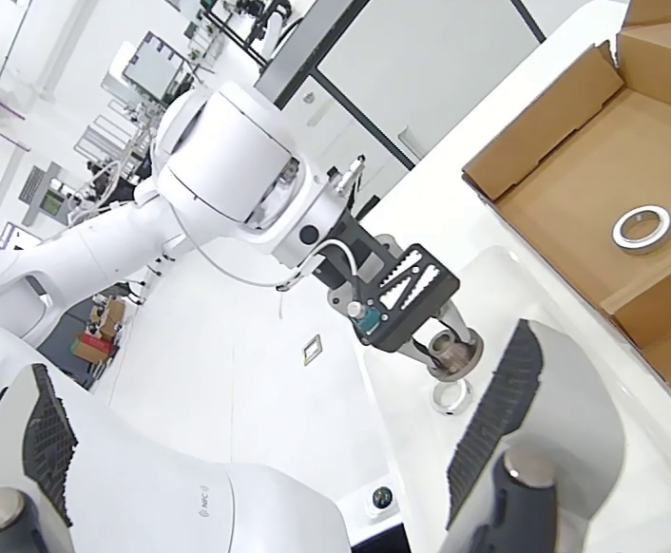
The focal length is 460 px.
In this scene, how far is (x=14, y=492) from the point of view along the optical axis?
0.070 meters

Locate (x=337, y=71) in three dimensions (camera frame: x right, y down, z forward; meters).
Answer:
(-0.009, -0.401, 0.955)

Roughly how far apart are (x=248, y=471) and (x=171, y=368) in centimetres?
344.6

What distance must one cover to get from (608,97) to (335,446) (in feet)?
5.067

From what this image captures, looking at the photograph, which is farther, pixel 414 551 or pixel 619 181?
pixel 619 181

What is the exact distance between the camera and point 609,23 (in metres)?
0.715

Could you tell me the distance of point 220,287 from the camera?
3.916 m

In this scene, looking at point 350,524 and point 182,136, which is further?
point 350,524

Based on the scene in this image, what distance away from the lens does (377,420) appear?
615 mm

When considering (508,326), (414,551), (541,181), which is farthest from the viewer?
(541,181)

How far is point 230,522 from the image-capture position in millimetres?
463

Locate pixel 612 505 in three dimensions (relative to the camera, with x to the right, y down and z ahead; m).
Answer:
(0.225, 0.186, 0.365)

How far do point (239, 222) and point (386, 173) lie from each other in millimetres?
765

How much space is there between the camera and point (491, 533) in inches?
2.59

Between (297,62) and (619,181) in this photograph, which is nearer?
(619,181)

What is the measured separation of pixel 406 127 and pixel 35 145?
6.104 metres

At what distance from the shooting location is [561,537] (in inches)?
2.84

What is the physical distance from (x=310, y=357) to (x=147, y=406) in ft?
6.592

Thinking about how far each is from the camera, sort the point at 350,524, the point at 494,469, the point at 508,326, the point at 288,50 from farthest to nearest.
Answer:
the point at 288,50
the point at 350,524
the point at 508,326
the point at 494,469

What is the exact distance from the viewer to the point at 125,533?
38.4 centimetres

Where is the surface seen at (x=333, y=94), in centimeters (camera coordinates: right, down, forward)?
(-1.9, -35.9, 95.9)

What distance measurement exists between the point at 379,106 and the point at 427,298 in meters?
0.813

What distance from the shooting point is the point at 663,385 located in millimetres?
384
